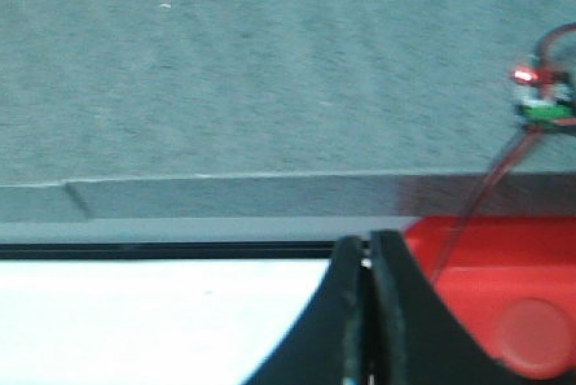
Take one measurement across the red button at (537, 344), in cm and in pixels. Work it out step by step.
Actual size ≈ 3.6 cm
Opposite edges: (537, 298), (537, 379)
Size in the image = 379 - 298 = 81 px
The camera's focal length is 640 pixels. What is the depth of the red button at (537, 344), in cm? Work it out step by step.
Distance = focal length × actual size / size in the image = 640 × 3.6 / 81 = 28.4 cm
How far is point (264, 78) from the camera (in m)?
0.447
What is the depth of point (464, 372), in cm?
7.1
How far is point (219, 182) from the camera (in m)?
0.384
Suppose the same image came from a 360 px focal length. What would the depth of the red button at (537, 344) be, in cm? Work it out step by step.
Distance = focal length × actual size / size in the image = 360 × 3.6 / 81 = 16.0 cm
